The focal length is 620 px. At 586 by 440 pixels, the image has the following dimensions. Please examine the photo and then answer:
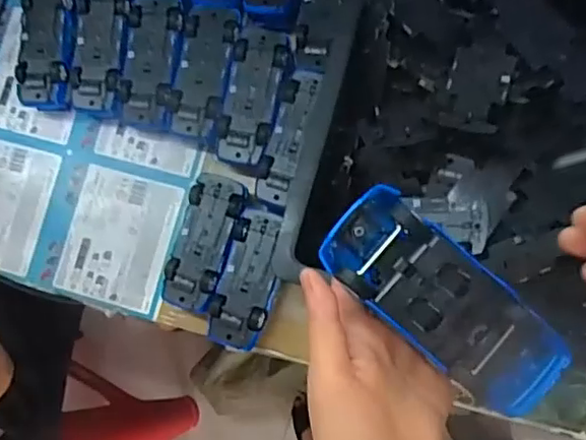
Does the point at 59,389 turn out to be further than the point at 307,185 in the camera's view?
Yes

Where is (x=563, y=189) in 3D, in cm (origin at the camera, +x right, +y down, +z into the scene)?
(22.6, -2.3, 52.4)

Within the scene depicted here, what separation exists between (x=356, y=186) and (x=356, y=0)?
0.160m

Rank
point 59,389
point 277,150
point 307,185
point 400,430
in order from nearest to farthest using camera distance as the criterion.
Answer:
point 400,430
point 307,185
point 277,150
point 59,389

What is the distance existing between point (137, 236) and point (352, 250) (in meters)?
0.373

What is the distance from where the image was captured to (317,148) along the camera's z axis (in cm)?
54.4

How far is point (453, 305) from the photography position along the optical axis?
1.003ft

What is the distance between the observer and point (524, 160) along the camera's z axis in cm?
53.0

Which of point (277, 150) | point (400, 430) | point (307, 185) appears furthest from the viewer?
point (277, 150)

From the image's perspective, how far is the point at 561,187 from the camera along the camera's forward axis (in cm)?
52.5

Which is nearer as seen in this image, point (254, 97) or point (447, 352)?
point (447, 352)

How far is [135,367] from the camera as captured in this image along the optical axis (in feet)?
4.704

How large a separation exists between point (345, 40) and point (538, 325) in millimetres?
339

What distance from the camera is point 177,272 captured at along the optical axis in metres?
0.589

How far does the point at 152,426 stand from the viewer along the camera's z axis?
1.130 m

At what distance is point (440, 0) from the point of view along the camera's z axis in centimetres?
56.3

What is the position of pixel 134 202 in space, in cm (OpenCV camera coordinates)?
(-16.6, -1.5, 65.5)

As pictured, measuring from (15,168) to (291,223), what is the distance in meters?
0.349

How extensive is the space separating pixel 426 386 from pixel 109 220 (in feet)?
1.446

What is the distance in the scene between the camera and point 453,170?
54.3 centimetres

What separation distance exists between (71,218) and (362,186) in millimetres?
319

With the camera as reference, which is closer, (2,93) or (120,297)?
(120,297)

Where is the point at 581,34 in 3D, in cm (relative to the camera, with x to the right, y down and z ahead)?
(23.8, -15.0, 53.2)
